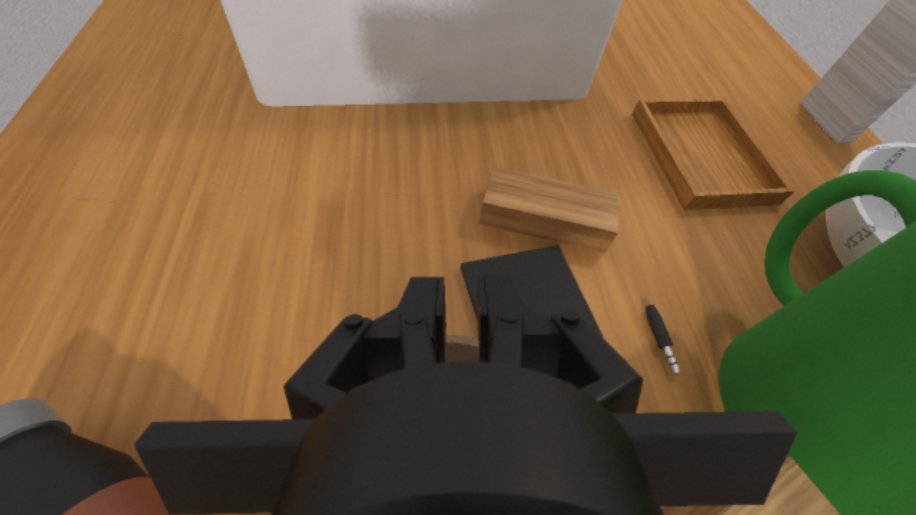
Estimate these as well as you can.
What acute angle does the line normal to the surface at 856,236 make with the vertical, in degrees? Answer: Approximately 82 degrees.
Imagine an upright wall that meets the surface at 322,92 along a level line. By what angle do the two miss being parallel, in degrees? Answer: Approximately 0 degrees.
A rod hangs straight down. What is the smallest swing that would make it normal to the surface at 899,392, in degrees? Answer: Approximately 90 degrees.
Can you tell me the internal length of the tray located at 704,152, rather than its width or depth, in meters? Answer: Approximately 0.09 m.
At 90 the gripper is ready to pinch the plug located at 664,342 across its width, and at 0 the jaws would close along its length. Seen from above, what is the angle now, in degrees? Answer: Approximately 84 degrees.
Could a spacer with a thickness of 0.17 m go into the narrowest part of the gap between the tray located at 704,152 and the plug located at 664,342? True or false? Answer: False.
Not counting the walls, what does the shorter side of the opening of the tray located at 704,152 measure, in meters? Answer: Approximately 0.06 m.
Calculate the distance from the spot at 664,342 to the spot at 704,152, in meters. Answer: Approximately 0.16 m.
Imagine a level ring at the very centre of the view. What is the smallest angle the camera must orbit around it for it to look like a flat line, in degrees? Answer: Approximately 56 degrees.
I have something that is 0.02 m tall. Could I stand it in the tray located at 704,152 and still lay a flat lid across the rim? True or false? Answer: False.
